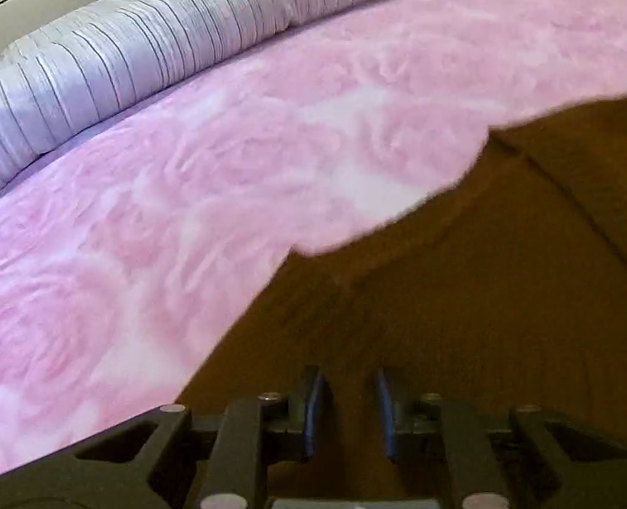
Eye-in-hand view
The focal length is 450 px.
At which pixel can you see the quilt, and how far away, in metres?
<83, 55>, 0.35 m

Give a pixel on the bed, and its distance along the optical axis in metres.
<65, 259>, 0.25 m

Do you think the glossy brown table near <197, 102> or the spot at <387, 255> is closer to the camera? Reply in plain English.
There isn't a glossy brown table in this view.

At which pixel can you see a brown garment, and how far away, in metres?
<484, 295>, 0.16 m

